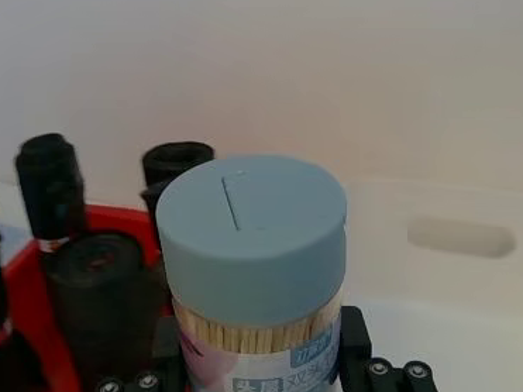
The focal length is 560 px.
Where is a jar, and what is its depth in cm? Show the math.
Position in the image: (251, 226)
Opposite edges: (174, 308), (339, 293)
Apparent size = √((339 − 174)² + (308 − 293)²) = 166 px
Physical size ≈ 4.0 cm
Depth = focal length × physical size ÷ apparent size = 560 × 4.0 ÷ 166 = 13.5 cm
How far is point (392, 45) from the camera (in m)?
0.43
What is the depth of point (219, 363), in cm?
13.4
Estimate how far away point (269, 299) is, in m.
0.12
